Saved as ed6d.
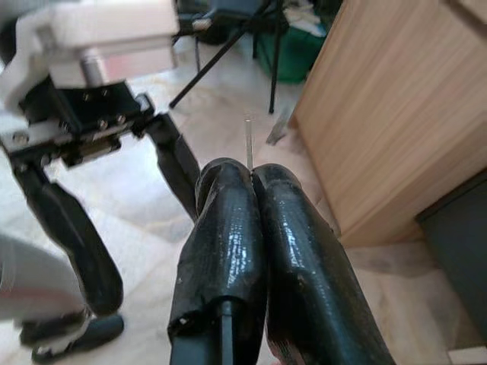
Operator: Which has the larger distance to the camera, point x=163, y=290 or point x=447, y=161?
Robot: point x=163, y=290
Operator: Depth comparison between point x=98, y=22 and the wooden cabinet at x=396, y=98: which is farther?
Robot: the wooden cabinet at x=396, y=98
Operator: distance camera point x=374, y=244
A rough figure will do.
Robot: 996 mm
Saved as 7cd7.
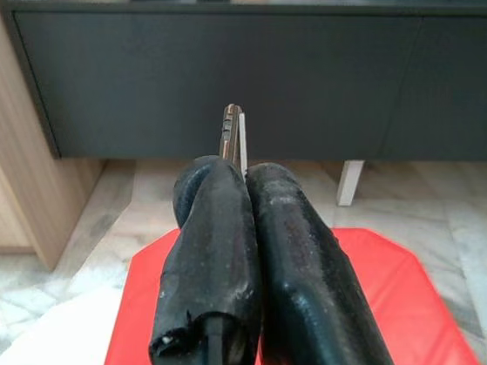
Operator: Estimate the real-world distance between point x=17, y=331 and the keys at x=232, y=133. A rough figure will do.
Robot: 796 mm
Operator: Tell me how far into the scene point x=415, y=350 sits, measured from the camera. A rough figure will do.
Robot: 239 mm
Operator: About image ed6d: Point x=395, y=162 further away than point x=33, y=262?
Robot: yes
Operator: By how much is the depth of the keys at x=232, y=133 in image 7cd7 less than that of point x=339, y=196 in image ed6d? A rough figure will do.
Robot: 837 mm
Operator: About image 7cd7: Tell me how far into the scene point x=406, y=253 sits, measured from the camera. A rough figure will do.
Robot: 312 mm
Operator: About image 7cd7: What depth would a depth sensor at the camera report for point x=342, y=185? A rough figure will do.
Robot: 978 mm
